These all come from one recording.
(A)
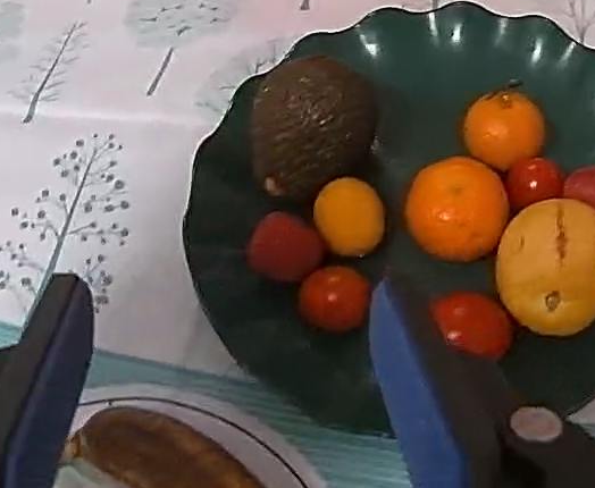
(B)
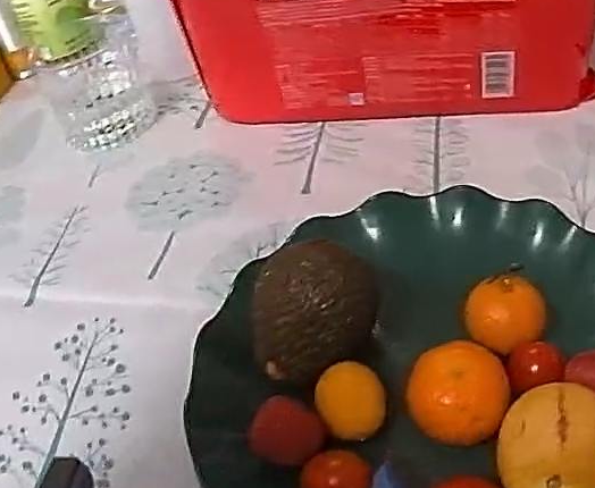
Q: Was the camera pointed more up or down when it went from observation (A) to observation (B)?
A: Up.
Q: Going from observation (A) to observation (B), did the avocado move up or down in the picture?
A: Down.
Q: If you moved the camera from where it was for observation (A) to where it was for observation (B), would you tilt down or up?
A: Up.
